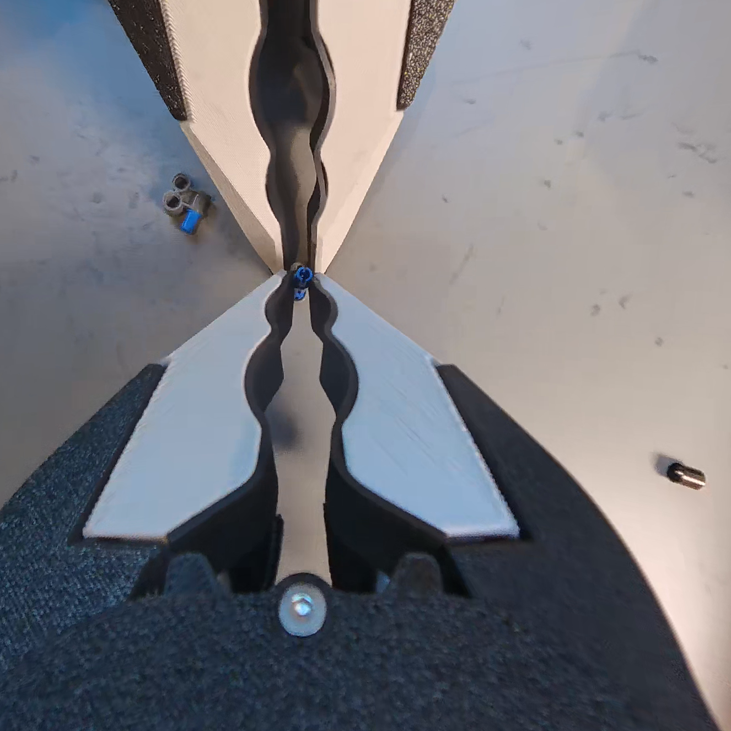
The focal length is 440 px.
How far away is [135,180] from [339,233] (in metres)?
0.086

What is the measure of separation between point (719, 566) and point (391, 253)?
165 millimetres

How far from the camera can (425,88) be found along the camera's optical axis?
7.09 inches

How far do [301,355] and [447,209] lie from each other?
0.273 ft

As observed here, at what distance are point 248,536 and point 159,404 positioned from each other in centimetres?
2.9

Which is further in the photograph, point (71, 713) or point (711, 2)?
point (711, 2)

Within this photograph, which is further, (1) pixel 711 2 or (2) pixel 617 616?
(1) pixel 711 2

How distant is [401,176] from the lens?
176 mm

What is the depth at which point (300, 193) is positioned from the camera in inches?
6.64

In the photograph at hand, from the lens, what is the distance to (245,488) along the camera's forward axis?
70mm

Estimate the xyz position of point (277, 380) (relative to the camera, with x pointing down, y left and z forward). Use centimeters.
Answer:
(0.4, 3.2, 15.4)

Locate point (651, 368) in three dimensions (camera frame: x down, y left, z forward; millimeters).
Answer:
(-1, -108, 190)

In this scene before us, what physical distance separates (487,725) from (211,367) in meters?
0.070

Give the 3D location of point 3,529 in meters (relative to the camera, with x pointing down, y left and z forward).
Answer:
(0.023, 0.052, 0.059)

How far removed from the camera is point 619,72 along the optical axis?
0.195 m

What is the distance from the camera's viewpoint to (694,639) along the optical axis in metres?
0.187

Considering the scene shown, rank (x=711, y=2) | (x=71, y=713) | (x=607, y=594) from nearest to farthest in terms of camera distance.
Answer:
(x=71, y=713)
(x=607, y=594)
(x=711, y=2)

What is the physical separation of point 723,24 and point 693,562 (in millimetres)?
226

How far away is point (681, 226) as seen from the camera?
196 mm

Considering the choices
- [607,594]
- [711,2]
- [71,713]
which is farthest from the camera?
[711,2]

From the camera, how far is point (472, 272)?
0.590 feet

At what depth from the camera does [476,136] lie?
0.183 m

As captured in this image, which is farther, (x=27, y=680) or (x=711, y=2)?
(x=711, y=2)
